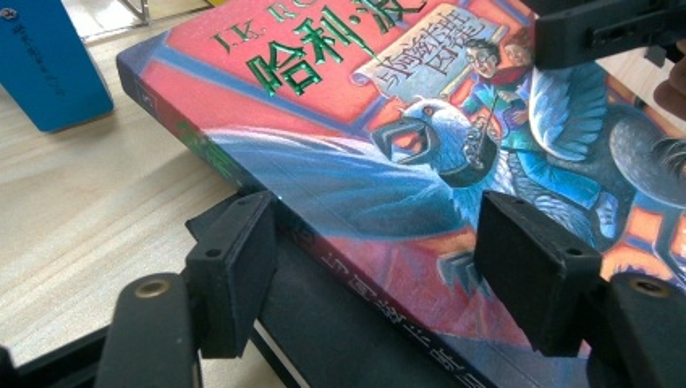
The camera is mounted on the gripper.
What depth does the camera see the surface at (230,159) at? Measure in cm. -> 9.8 centimetres or so.
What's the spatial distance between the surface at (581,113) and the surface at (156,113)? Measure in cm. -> Straight line: 16.8 centimetres.
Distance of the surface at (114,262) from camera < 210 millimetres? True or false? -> True
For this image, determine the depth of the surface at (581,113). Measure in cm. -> Around 15.0 centimetres.
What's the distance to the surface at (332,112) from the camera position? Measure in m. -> It's roughly 0.114 metres from the lens.
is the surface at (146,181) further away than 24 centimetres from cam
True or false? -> False
